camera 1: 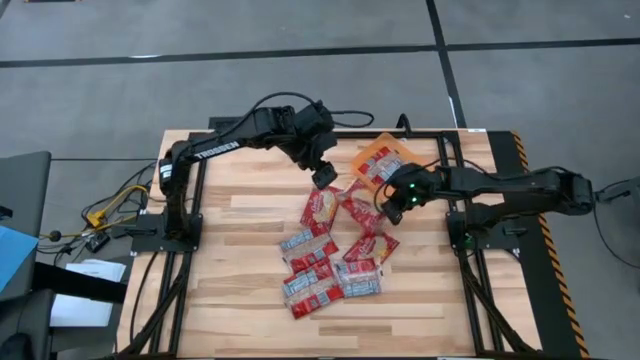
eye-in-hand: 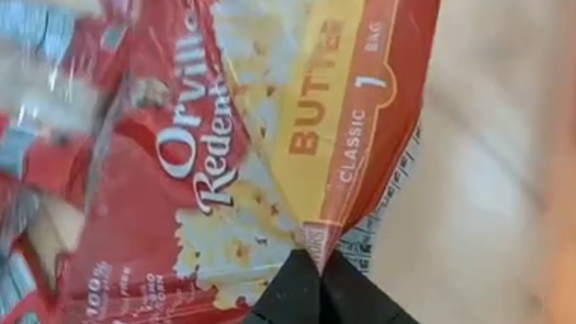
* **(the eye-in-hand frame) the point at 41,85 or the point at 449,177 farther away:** point at 41,85
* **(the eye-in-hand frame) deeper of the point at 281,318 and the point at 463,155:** point at 463,155
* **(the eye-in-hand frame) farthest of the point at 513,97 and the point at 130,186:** point at 513,97
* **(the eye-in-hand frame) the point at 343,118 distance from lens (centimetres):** 10
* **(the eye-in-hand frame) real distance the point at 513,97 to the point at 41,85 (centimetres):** 26
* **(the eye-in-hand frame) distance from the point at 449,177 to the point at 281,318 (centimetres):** 16
